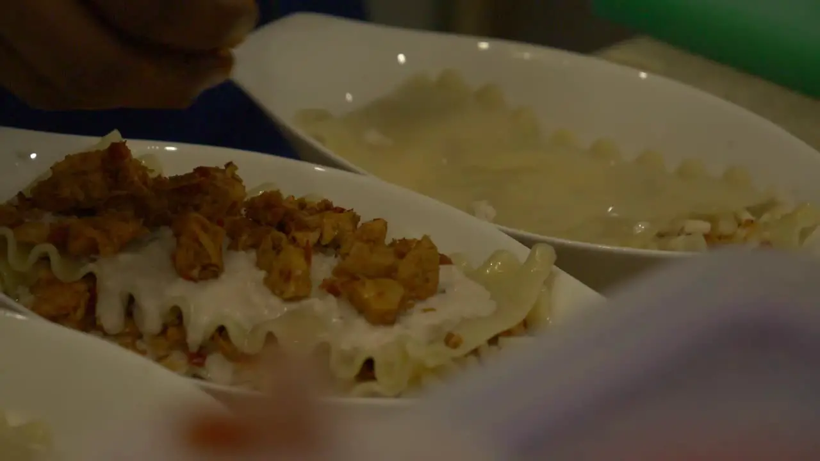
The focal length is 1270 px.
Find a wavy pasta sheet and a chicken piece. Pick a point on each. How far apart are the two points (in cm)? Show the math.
Wavy pasta sheet: pixel (312, 312), depth ≈ 37.1 cm
Chicken piece: pixel (91, 180), depth ≈ 40.5 cm
Offset in the image plane ≈ 8.3 cm
Depth offset = 40.5 − 37.1 = 3.4 cm
Straight-line distance = √(offset in the image plane² + depth offset²) = √(8.3² + 3.4²) = 9.0 cm
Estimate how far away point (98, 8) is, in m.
0.343
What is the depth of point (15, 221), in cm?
39.9
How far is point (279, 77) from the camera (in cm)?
50.7
